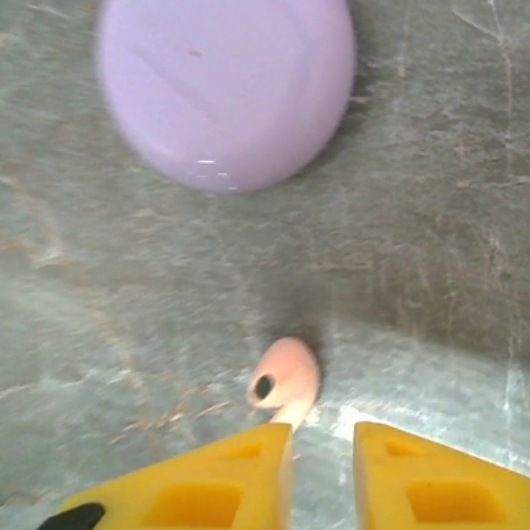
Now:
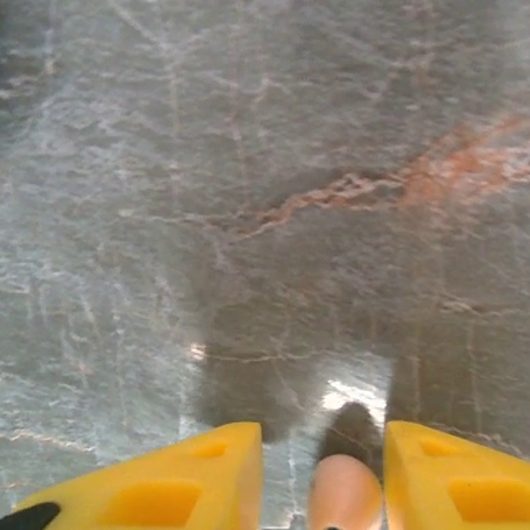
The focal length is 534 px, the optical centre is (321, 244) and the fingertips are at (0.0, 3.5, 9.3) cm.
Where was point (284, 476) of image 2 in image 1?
out of view
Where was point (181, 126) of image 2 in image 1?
[516, 101]
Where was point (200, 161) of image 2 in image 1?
out of view
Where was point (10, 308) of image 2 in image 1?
[353, 284]
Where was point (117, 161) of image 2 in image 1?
[457, 140]
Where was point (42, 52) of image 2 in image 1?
[396, 61]
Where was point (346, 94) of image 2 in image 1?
out of view
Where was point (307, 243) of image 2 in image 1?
out of view
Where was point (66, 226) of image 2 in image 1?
[408, 203]
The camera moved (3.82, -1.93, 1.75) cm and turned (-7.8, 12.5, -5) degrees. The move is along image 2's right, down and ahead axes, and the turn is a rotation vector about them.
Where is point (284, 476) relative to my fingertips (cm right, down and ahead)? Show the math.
In image 1: out of view, so can't triangulate
Estimated depth ≈ 10.1 cm
Right of the camera = (x - centre x) · depth / focal length = (284 - 321) · 10.1 / 534 = -0.7 cm
Down from the camera = (y - centre y) · depth / focal length = (476 - 244) · 10.1 / 534 = 4.4 cm
Offset = (right, down, depth) - fingertips = (-0.7, 4.4, 10.1) - (0.0, 3.5, 9.3) = (-0.7, 0.9, 0.8) cm
Is that point where the fingertips would close? maybe
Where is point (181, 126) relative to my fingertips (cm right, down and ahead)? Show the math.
In image 1: (516, 101)
Lens distortion: small
With the camera's turn undone = (516, 101) rotated by (7.8, -12.5, 5) degrees = (412, 43)
Disparity in x = 412 - 181 = 231 px
Pixels from centre = 412 - 321 = 91 px
Depth = (focal length · move right - pixels from centre · move ahead) / disparity = (534 · 3.82 - 91 · 1.75) / 231 = (2039.88 - 159.25) / 231 = 1880.63 / 231 = 8.1 cm
Right of the camera = (x - centre x) · depth / focal length = (181 - 321) · 8.1 / 534 = -2.1 cm
Down from the camera = (y - centre y) · depth / focal length = (126 - 244) · 8.1 / 534 = -1.8 cm
Offset = (right, down, depth) - fingertips = (-2.1, -1.8, 8.1) - (0.0, 3.5, 9.3) = (-2.1, -5.3, -1.2) cm
Is that point where the fingertips would close? no
